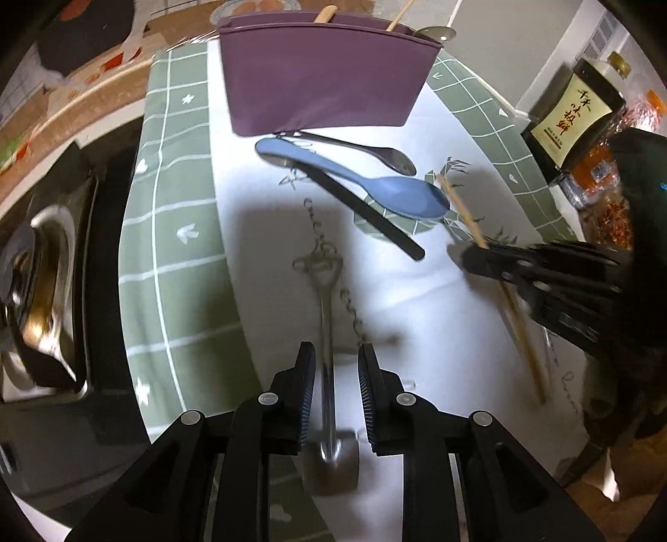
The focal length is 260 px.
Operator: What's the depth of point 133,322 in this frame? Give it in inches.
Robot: 4.7 inches.
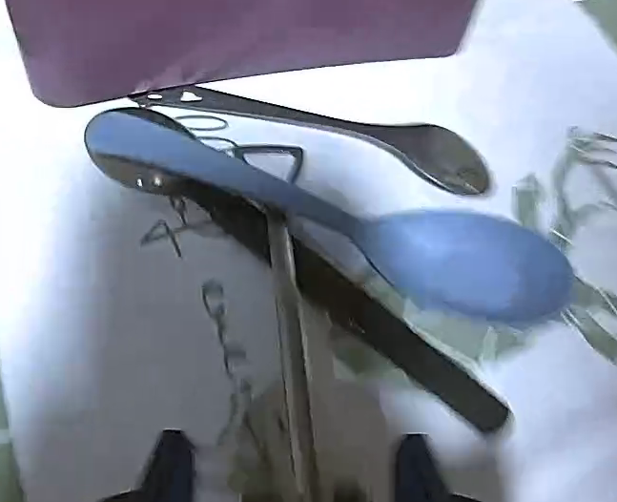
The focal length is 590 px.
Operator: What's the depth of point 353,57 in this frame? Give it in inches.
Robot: 8.8 inches.
